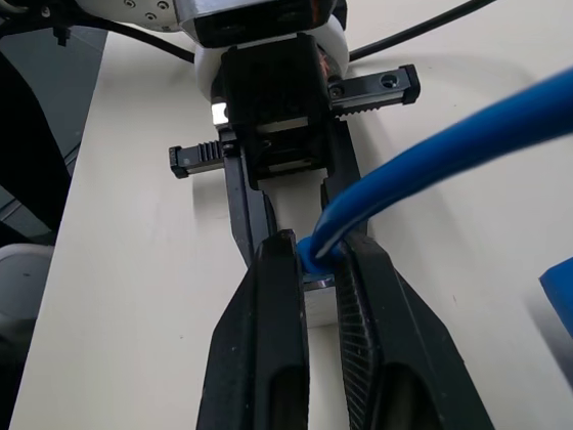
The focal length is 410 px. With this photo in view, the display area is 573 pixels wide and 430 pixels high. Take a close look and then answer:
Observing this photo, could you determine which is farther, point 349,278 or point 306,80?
point 306,80

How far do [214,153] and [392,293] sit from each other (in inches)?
4.79

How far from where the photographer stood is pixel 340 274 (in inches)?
3.29

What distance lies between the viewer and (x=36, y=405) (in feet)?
0.538

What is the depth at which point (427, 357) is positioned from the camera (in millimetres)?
62

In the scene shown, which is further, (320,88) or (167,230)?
(167,230)

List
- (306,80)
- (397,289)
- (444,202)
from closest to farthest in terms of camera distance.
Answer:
1. (397,289)
2. (306,80)
3. (444,202)

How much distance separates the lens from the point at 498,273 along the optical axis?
0.556ft

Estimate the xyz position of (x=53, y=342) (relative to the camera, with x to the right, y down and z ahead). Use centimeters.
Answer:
(-10.4, 5.7, 17.7)

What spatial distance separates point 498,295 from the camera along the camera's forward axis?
16.5 cm

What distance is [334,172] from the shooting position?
14.8cm

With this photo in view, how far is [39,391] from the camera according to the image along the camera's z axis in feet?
0.548

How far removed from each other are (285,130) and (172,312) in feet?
0.305

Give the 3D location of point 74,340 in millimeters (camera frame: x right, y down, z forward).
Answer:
(-94, 56, 176)

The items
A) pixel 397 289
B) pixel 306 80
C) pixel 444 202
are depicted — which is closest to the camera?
pixel 397 289

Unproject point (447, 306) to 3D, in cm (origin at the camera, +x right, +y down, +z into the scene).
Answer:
(6.5, 3.7, 16.5)

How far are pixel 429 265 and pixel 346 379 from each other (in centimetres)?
10.9

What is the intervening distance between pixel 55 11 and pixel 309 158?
167 mm

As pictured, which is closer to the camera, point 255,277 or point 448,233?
point 255,277

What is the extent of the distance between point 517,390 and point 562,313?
0.033 meters

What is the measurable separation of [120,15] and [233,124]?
12.4 cm

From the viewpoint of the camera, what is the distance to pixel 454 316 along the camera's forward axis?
163 millimetres

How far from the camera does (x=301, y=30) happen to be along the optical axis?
0.400ft
